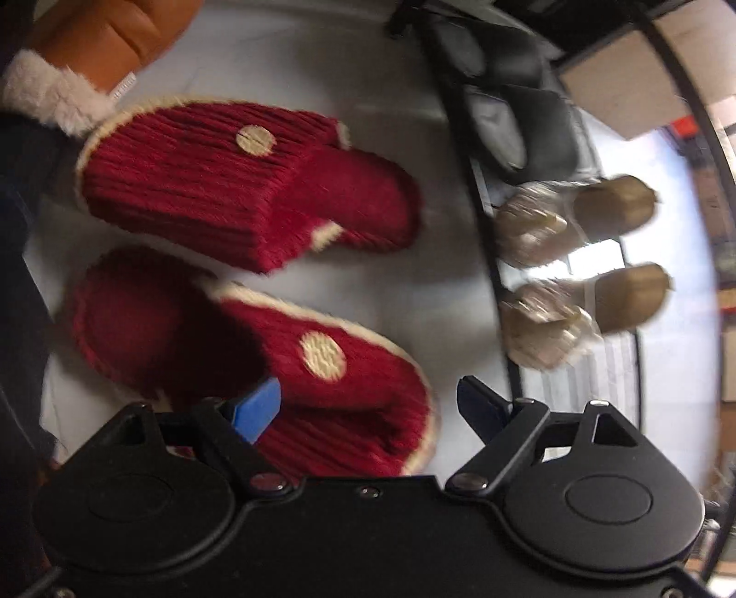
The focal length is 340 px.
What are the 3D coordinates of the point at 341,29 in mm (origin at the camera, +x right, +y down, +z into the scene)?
(-39, -361, 341)

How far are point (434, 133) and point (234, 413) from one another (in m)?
0.381

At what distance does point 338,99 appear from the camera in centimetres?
32.4

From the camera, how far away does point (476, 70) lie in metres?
0.295

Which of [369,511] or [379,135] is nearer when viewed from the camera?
[369,511]

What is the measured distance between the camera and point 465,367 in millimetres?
343

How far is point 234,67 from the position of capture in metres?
0.277

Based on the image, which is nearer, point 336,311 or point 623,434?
point 623,434

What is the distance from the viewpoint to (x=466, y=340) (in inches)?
13.70

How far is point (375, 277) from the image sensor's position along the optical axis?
31.3 cm

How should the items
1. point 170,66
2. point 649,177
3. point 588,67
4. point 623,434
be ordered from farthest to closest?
point 649,177
point 588,67
point 170,66
point 623,434

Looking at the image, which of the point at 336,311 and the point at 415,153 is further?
the point at 415,153

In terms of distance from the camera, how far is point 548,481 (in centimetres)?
5.3

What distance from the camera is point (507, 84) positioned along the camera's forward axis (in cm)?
30.3

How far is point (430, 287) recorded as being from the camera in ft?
1.106

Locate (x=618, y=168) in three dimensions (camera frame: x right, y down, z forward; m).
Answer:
(0.621, -0.341, 0.642)

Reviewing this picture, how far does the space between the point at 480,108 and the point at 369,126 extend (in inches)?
4.75

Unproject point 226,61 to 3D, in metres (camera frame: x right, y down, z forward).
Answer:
(-0.153, -0.259, 0.273)

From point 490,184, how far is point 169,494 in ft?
1.177

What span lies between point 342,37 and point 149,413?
0.455 metres

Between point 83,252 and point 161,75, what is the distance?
0.644 ft

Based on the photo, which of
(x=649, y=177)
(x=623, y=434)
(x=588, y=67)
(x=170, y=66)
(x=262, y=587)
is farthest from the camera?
(x=649, y=177)

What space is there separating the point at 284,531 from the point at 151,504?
0.081 ft
